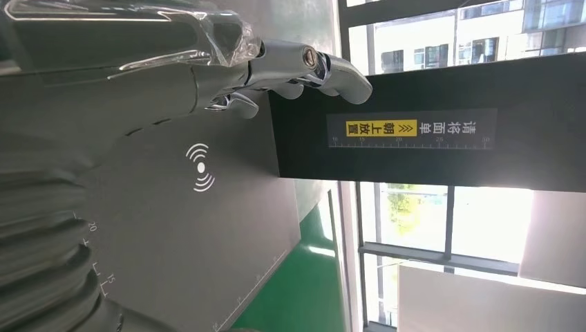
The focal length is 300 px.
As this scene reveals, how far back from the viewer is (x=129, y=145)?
24.9cm
